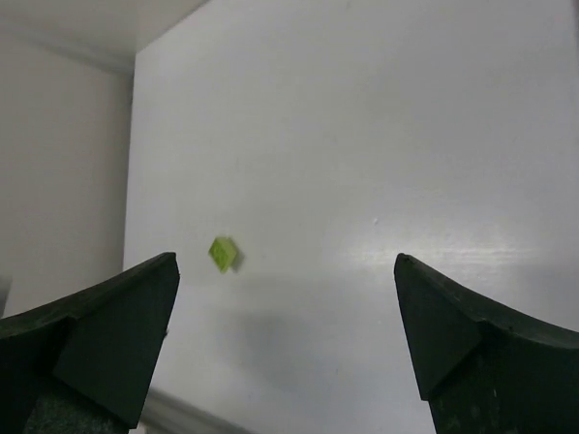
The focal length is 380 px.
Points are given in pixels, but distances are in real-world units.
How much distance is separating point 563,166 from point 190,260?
0.54m

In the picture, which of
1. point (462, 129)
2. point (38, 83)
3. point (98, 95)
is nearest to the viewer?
point (462, 129)

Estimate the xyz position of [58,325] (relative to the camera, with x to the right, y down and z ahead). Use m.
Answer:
(-0.048, 0.023, 0.080)

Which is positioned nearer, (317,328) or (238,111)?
(317,328)

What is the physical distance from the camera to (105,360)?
9.6 centimetres

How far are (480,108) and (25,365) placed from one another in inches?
15.09

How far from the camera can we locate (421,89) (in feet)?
1.28

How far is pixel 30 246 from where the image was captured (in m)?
0.75

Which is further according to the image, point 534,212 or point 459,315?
point 534,212

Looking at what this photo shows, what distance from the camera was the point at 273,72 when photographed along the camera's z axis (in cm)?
55.0

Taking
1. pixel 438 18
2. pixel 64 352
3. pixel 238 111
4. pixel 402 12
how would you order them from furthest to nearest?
pixel 238 111, pixel 402 12, pixel 438 18, pixel 64 352

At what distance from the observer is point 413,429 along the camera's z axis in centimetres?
36.7

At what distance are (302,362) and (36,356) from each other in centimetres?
42.9

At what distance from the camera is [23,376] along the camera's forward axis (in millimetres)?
69

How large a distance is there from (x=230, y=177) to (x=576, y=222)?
1.454 feet

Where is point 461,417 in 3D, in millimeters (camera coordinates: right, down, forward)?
(40, 47, 88)

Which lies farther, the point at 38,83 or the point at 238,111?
the point at 38,83

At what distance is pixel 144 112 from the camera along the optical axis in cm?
81.0

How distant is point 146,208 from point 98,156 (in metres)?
0.20

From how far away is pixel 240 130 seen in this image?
1.926 feet

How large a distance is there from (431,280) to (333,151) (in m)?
0.36

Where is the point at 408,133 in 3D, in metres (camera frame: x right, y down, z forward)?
(0.126, -0.089, 0.398)

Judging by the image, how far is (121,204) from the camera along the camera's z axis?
0.88 m
